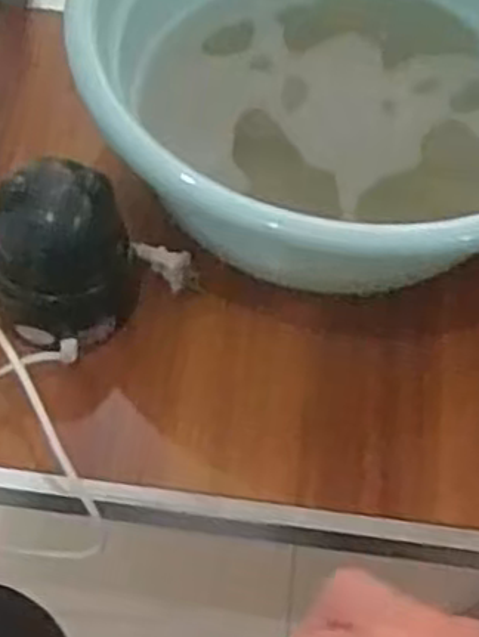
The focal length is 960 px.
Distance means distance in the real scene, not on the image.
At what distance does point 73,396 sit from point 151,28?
28.7cm

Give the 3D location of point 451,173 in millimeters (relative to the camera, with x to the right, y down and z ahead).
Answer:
(143, -96, 701)

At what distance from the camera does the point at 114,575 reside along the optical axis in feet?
3.175

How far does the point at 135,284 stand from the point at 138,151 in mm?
114

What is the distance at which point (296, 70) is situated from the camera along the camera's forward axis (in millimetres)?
740

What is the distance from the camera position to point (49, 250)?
599 mm

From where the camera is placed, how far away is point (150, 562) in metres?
0.998

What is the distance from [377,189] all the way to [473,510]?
228 mm

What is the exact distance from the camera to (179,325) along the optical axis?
0.668m

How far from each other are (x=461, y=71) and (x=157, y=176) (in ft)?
0.904

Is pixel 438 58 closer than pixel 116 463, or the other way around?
pixel 116 463

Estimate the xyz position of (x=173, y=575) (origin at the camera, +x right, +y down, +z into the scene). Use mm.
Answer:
(-69, 272, 990)

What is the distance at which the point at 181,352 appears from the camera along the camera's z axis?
25.83 inches

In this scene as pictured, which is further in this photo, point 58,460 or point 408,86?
point 408,86

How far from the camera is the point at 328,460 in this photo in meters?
0.624

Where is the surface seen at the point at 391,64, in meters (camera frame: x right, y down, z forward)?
(0.107, -0.181, 0.751)

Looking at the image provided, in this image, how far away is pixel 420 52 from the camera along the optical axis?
0.765 metres

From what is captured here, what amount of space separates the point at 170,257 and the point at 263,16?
0.216m

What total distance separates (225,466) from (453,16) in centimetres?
39.6

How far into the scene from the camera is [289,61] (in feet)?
2.429
